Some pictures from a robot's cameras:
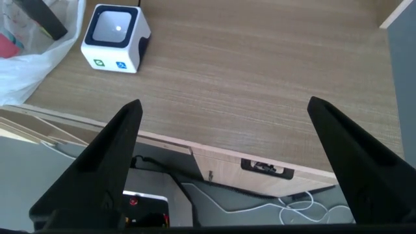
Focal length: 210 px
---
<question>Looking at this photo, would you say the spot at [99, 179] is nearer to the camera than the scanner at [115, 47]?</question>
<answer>Yes</answer>
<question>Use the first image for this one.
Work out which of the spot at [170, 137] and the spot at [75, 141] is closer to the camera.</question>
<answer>The spot at [170, 137]</answer>
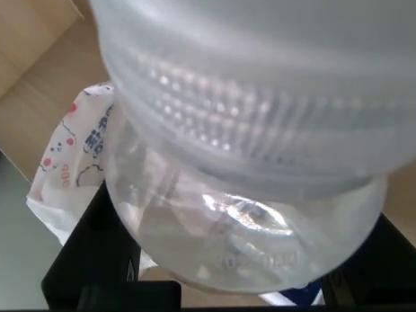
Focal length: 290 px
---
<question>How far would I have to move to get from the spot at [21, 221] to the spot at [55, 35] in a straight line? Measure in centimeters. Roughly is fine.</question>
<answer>104 centimetres</answer>
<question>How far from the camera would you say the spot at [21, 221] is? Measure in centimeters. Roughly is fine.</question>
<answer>132 centimetres</answer>
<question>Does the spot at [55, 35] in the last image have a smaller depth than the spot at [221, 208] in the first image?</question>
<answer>Yes</answer>
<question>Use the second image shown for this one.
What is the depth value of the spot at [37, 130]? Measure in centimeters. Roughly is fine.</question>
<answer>55 centimetres</answer>
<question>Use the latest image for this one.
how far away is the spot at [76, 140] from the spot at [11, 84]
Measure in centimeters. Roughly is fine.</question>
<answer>33 centimetres</answer>
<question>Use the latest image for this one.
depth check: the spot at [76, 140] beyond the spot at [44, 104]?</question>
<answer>No</answer>
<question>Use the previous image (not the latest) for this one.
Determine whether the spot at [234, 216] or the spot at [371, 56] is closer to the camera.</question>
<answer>The spot at [371, 56]</answer>
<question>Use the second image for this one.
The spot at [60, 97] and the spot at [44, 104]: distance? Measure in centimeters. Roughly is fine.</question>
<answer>4 centimetres</answer>
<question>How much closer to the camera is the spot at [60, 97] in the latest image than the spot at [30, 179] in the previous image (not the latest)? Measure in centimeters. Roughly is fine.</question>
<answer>49 centimetres</answer>
